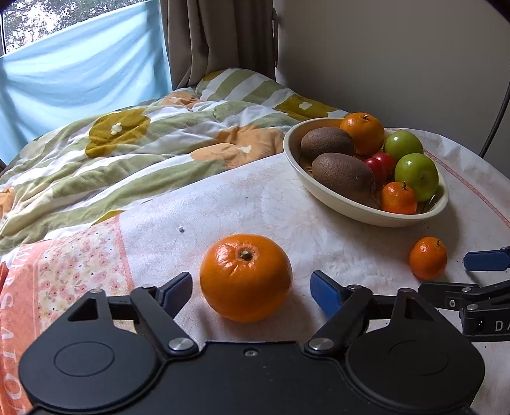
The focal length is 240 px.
Would light from a torch held at the small red fruit at pixel (376, 164) have to travel left or right across the picture to reach the large orange at pixel (245, 271)? -> left
Tallying items from right to left across the image, does the small red fruit at pixel (376, 164) get tallied before the large orange at pixel (245, 271)? -> yes
Does the large orange at pixel (245, 271) fail to be farther from the lens than the small red fruit at pixel (376, 164)? -> yes
If a scanner read this picture from top to bottom, which of the small red fruit at pixel (376, 164) or the large orange at pixel (245, 271) would get scanned last? -> the large orange
